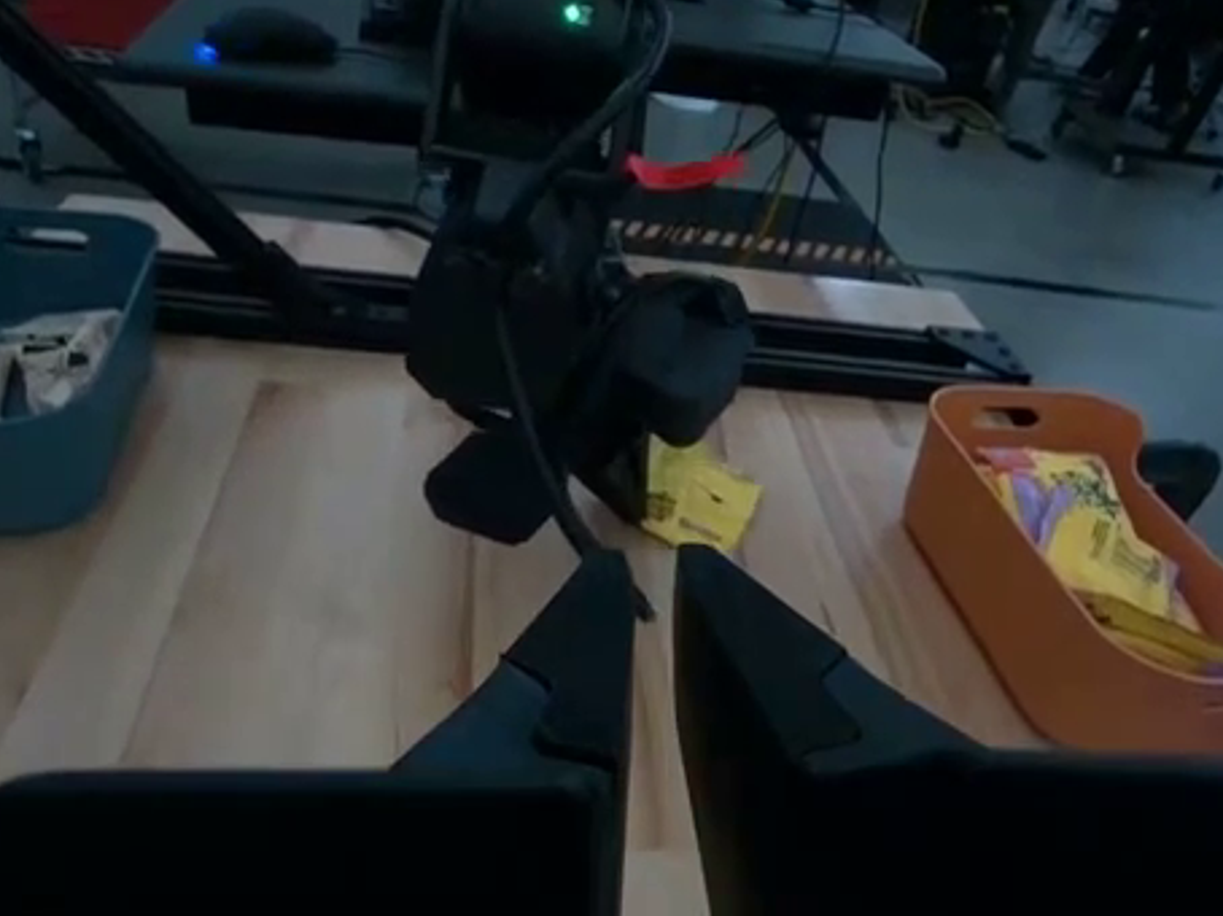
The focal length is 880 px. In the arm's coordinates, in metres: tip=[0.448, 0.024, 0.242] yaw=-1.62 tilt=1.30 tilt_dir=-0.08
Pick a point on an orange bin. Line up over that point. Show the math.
Orange bin: at (1097, 699)
Going straight down, the gripper lands: below the image
Error right in the image: about 0.255 m
Error up in the image: about 0.160 m
Image right, in the arm's axes = (cos(yaw), sin(yaw)) = (cos(-1.62), sin(-1.62)) = (-0.049, -0.999)
Image up, in the arm's axes = (-sin(yaw), cos(yaw)) = (0.999, -0.049)
Move = error right * image right + error up * image up = 0.255 * (-0.049, -0.999) + 0.160 * (0.999, -0.049) = (0.147, -0.263) m
New position = tip + move = (0.448, 0.024) + (0.147, -0.263) = (0.595, -0.239) m
Length of the move = sqrt(0.147^2 + (-0.263)^2) = 0.301 m
Already lined up (within 0.02 m)? 0.301 >= 0.02, so no
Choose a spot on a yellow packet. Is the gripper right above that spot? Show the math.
Yellow packet: at (704, 499)
Going straight down, the gripper lands: below the image
Error right in the image: about 0.108 m
Error up in the image: about 0.309 m
Image right, in the arm's axes = (cos(yaw), sin(yaw)) = (cos(-1.62), sin(-1.62)) = (-0.049, -0.999)
Image up, in the arm's axes = (-sin(yaw), cos(yaw)) = (0.999, -0.049)
Move = error right * image right + error up * image up = 0.108 * (-0.049, -0.999) + 0.309 * (0.999, -0.049) = (0.303, -0.123) m
New position = tip + move = (0.448, 0.024) + (0.303, -0.123) = (0.751, -0.099) m
Length of the move = sqrt(0.303^2 + (-0.123)^2) = 0.327 m
Lined up (within 0.02 m)? 0.327 >= 0.02, so no
